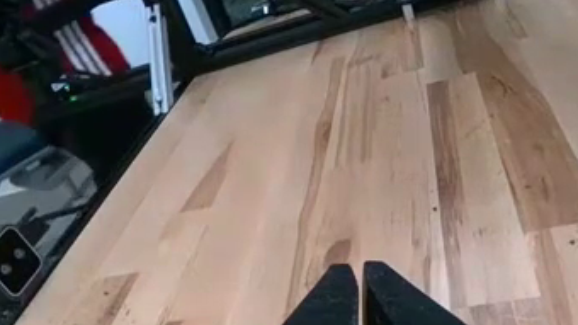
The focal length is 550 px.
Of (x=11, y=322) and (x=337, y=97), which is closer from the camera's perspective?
(x=11, y=322)

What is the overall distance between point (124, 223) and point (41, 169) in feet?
5.328

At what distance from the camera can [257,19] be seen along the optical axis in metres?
0.912

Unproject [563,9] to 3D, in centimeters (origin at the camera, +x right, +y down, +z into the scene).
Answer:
(27.5, -15.3, 54.9)

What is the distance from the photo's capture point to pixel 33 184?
194.3cm

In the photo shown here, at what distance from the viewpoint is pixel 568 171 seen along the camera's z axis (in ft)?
1.106

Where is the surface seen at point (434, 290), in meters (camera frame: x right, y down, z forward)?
(0.078, 0.069, 0.292)

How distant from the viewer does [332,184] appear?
0.422 metres

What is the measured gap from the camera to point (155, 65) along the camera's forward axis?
2.457ft

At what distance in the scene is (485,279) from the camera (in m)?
0.284

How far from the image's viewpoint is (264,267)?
0.360 metres

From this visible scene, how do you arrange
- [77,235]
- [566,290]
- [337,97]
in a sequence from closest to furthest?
[566,290]
[77,235]
[337,97]

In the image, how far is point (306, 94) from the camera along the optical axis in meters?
0.591

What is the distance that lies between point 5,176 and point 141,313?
1.749 m

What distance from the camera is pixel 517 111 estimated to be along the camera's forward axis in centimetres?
41.7

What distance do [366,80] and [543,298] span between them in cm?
34.4

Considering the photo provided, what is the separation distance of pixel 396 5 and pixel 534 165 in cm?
40.2

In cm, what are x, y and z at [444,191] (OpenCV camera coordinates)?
(10.3, 1.9, 36.3)

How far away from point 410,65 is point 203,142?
0.227 metres

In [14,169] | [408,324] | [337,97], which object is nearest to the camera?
[408,324]

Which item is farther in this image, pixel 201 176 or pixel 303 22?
pixel 303 22

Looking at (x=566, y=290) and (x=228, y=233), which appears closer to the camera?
(x=566, y=290)

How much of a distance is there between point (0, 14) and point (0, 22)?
0.039ft
